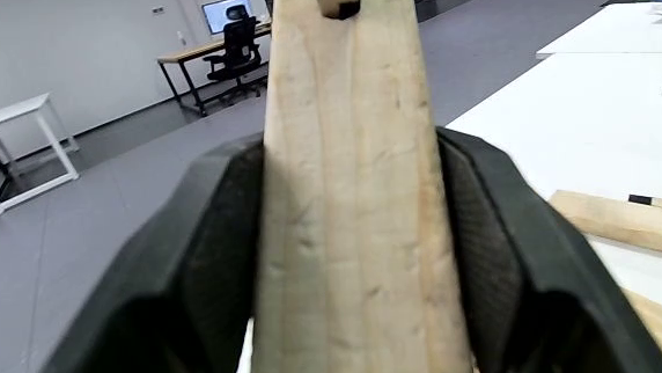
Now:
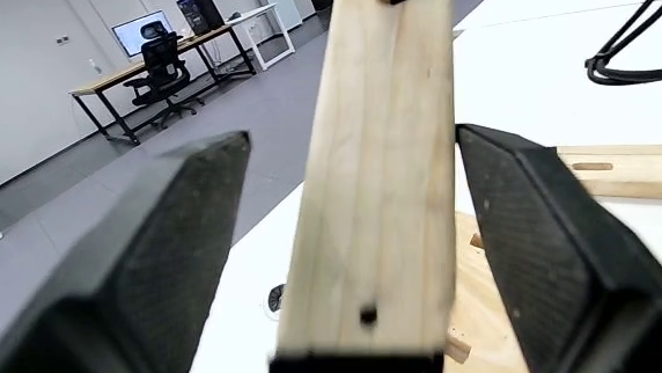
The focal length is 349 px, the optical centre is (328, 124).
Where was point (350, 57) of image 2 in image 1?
moved
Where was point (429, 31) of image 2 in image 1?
moved
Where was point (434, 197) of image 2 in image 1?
moved
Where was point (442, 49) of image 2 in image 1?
moved
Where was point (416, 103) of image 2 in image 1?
moved
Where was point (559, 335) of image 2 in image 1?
on the gripper
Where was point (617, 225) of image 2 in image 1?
on the gripper
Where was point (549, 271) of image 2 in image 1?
on the gripper
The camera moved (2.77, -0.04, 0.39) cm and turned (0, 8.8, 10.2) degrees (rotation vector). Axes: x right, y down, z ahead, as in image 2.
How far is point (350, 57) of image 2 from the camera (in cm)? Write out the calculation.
Same point in image 1: it moved, so can't triangulate
Depth by eye ~ 9.9 cm
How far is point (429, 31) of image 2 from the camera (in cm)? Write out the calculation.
Same point in image 1: it moved, so can't triangulate
Depth by eye ~ 9.9 cm
